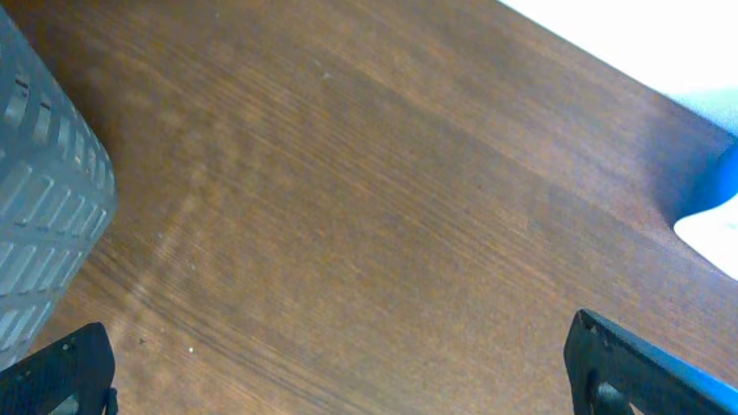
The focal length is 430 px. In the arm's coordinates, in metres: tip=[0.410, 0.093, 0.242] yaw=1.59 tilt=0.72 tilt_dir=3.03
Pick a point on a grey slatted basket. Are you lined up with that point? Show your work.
Grey slatted basket: pixel (11, 179)
Spot straight below the gripper: (290, 316)
Gap right in the image: about -0.125 m
Gap up in the image: about 0.059 m
Image right, in the arm's axes = (cos(yaw), sin(yaw)) = (cos(1.59), sin(1.59)) = (-0.019, 1.000)
Image up, in the arm's axes = (-sin(yaw), cos(yaw)) = (-1.000, -0.019)
Move = gap right * image right + gap up * image up = -0.125 * (-0.019, 1.000) + 0.059 * (-1.000, -0.019) = (-0.057, -0.126) m
Goal = tip + move = (0.410, 0.093) + (-0.057, -0.126) = (0.353, -0.033) m
Distance to move = sqrt((-0.057)^2 + (-0.126)^2) = 0.138 m
Lined up (within 0.02 m)? 0.138 >= 0.02, so no
